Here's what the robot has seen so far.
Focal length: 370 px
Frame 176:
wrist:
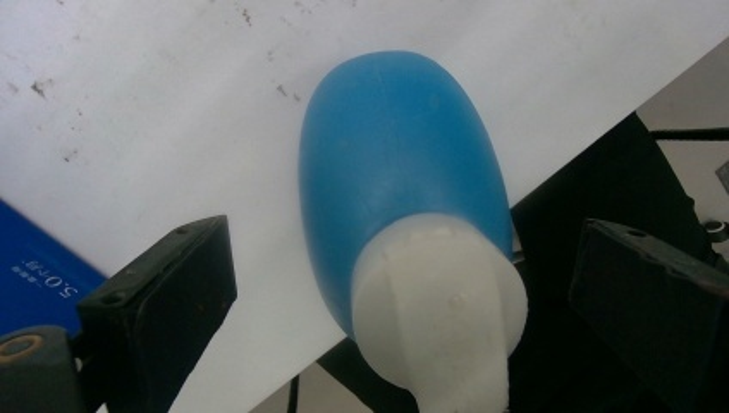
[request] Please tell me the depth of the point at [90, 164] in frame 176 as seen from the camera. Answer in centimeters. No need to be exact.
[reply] 23 centimetres.
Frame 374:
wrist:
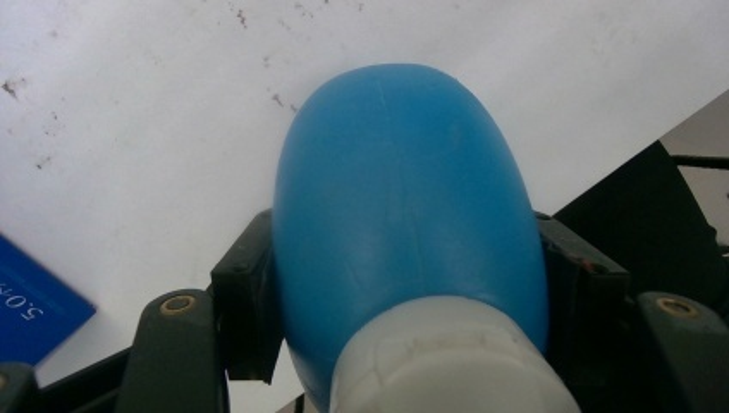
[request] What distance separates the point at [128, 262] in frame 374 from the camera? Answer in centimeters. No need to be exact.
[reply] 23 centimetres.
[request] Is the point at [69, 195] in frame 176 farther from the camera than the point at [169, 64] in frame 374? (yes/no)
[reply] Yes.
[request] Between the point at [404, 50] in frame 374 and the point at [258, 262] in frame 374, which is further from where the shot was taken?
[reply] The point at [404, 50] in frame 374.
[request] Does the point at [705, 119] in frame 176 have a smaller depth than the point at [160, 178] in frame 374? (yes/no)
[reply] No.
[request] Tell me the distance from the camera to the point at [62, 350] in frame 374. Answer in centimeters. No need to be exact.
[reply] 24 centimetres.
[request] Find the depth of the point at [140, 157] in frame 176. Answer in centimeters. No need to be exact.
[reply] 23 centimetres.
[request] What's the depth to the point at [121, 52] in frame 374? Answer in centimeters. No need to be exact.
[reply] 19 centimetres.
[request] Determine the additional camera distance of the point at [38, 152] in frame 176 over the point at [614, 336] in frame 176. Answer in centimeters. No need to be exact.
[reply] 14 centimetres.
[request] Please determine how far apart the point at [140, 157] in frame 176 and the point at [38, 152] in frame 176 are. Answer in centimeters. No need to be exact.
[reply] 6 centimetres.
